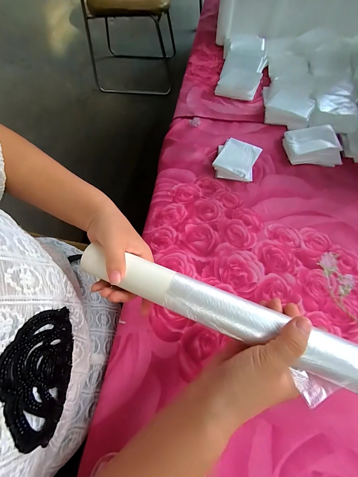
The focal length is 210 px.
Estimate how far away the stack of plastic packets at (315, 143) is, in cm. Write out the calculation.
Edges: (282, 146), (341, 146)
Physical size ≈ 11.1 cm
Size in pixels = 341 − 282 = 59 px
Distance from the camera = focal length × physical size ÷ size in pixels = 210 × 11.1 ÷ 59 = 39.5 cm
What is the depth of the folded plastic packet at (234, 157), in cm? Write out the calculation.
Edges: (212, 162), (252, 176)
Physical size ≈ 7.9 cm
Size in pixels = √((252 − 212)² + (176 − 162)²) = 42 px
Distance from the camera = focal length × physical size ÷ size in pixels = 210 × 7.9 ÷ 42 = 39.5 cm
